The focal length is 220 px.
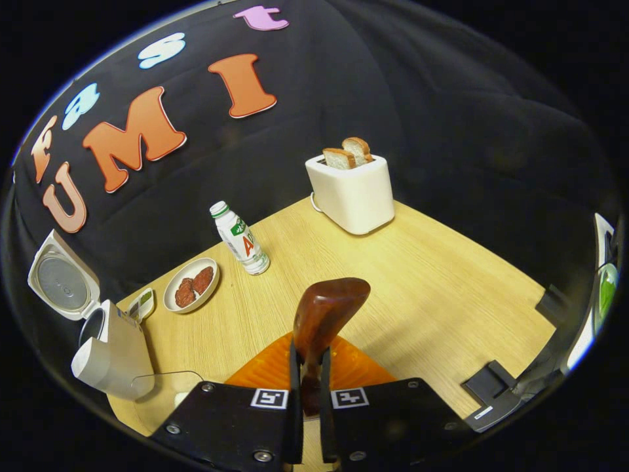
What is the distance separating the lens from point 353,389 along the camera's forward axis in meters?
0.064

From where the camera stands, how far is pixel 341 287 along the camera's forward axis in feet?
0.282

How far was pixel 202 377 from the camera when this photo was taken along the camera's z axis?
10.01 inches

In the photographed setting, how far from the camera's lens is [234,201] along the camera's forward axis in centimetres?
69.3

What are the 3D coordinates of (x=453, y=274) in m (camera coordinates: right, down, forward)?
(0.229, 0.070, 0.285)

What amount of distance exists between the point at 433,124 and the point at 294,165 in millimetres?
552

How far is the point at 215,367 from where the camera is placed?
272mm

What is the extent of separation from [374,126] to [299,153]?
333 mm

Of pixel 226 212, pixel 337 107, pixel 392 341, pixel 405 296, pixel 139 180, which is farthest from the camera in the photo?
pixel 337 107

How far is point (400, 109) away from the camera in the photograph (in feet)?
2.059

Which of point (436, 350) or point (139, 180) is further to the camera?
point (139, 180)

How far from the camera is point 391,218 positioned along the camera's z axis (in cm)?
42.9

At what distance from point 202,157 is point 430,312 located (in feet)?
2.432

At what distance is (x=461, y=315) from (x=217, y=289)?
509 millimetres

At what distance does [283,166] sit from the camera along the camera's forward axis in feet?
2.283

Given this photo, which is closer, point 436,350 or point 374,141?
point 436,350

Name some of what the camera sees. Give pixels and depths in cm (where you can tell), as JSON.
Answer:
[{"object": "bottle", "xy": [239, 240], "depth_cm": 40.3}, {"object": "small plate", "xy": [191, 293], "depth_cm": 46.0}, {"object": "toaster", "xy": [351, 190], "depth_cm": 36.8}, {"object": "cooker", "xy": [112, 354]}]

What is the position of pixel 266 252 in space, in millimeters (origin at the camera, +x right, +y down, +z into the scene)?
(-123, 48, 522)
